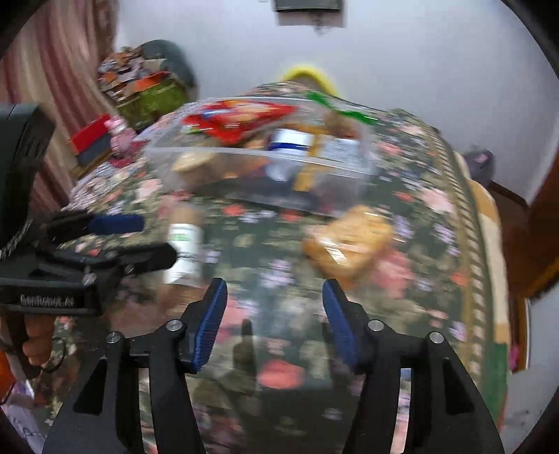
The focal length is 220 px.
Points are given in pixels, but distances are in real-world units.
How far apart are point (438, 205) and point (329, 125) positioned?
7.06 inches

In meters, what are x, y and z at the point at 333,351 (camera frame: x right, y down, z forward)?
(0.046, 0.092, 0.143)

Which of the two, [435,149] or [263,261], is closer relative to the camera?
[263,261]

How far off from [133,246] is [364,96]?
1.47 m

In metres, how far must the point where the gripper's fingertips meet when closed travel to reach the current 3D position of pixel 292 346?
0.06

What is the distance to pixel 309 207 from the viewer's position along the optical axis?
22.6cm

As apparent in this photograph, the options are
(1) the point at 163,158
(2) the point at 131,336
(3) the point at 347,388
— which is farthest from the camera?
(1) the point at 163,158

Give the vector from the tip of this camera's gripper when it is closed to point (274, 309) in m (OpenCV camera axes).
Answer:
(0.000, 0.025, 0.036)

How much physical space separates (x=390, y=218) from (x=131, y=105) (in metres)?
1.75

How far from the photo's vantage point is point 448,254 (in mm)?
180

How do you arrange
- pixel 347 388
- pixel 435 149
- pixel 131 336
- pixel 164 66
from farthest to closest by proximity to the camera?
pixel 164 66 → pixel 435 149 → pixel 131 336 → pixel 347 388

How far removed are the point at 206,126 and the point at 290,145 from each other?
97 millimetres

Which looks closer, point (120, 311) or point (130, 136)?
point (120, 311)

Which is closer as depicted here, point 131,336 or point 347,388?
point 347,388

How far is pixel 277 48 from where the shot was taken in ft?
3.31

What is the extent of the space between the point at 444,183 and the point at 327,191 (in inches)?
9.18

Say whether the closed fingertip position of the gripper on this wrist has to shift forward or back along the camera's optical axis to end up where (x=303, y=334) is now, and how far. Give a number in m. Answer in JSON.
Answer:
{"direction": "forward", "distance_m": 0.023}

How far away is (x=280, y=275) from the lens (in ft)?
0.60

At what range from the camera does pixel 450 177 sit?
10.62 inches

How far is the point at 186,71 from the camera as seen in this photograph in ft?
3.94

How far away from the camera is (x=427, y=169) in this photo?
29.2 centimetres

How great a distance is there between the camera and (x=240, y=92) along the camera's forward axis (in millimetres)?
1347

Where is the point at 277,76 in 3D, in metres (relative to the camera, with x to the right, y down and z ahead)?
(0.029, -1.042, 1.176)

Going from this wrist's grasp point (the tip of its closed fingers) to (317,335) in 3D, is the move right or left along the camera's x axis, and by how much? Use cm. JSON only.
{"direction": "right", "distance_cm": 3.3}

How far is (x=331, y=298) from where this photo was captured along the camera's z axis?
0.330 ft

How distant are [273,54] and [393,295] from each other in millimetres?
1504

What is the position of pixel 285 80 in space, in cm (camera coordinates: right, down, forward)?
(8.2, -99.9, 116.9)
